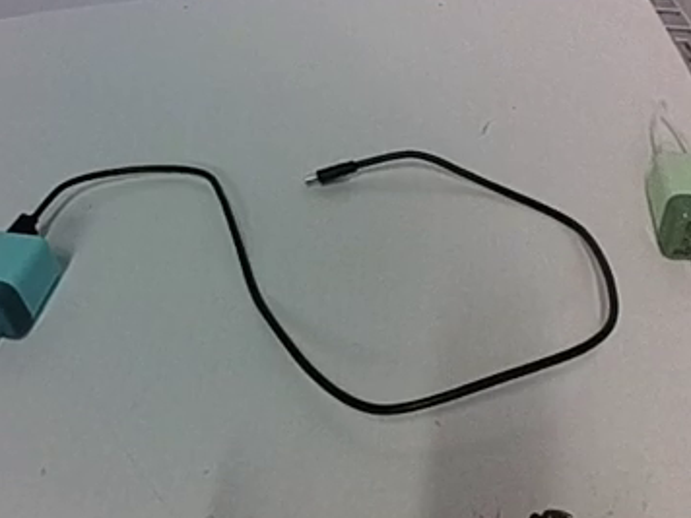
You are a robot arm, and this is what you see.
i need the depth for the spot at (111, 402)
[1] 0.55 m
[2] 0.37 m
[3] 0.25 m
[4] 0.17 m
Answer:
[3] 0.25 m
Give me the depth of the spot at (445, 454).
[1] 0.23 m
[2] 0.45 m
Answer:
[1] 0.23 m
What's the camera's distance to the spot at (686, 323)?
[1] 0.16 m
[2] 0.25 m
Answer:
[2] 0.25 m
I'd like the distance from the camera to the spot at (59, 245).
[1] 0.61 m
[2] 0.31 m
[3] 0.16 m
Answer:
[2] 0.31 m
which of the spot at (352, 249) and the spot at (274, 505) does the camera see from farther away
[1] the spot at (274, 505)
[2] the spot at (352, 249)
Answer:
[2] the spot at (352, 249)
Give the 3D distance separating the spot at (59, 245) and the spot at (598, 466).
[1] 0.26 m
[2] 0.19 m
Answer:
[1] 0.26 m
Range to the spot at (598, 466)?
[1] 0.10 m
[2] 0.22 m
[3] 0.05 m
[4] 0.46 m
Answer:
[2] 0.22 m
